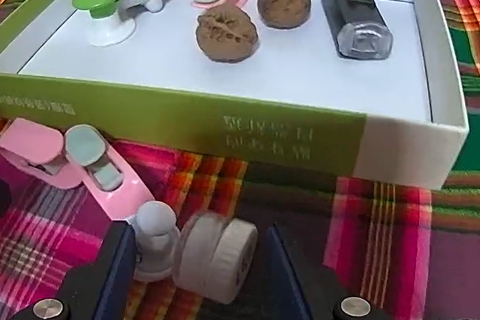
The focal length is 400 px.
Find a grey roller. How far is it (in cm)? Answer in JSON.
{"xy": [216, 256], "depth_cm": 11.0}
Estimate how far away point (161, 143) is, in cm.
16.9
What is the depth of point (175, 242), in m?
0.117
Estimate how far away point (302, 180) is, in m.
0.149
